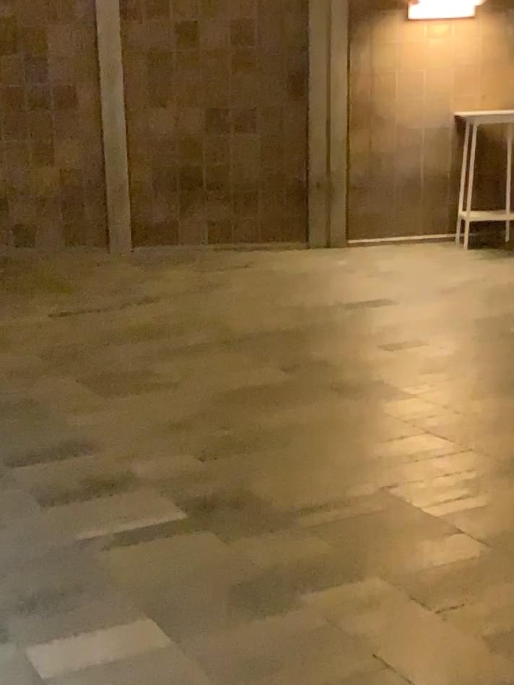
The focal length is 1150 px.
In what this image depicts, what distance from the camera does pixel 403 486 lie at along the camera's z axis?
4489 millimetres

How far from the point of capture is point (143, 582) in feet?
12.0

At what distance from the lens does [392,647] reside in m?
3.19

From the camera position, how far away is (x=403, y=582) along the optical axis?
3.62 m

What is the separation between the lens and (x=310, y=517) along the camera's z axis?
4169mm
